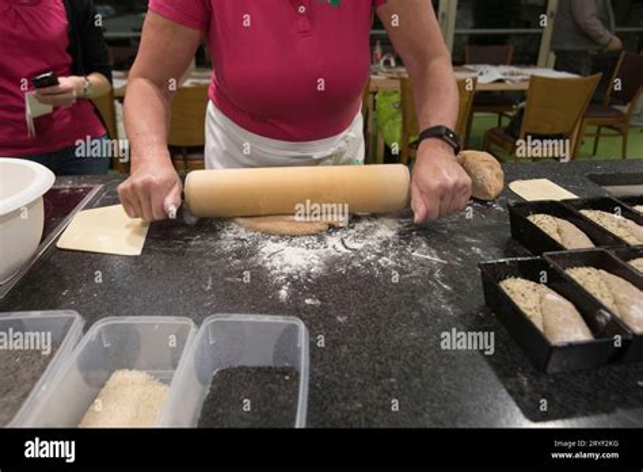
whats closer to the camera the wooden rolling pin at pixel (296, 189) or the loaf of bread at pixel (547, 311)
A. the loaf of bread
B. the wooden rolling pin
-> A
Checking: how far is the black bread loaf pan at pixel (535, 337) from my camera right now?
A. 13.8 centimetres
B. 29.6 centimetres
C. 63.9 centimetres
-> C
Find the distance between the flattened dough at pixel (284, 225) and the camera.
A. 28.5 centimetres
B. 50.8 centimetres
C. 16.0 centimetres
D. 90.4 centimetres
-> D
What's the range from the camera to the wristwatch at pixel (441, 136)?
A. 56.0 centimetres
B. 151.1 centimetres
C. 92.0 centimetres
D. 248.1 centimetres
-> C
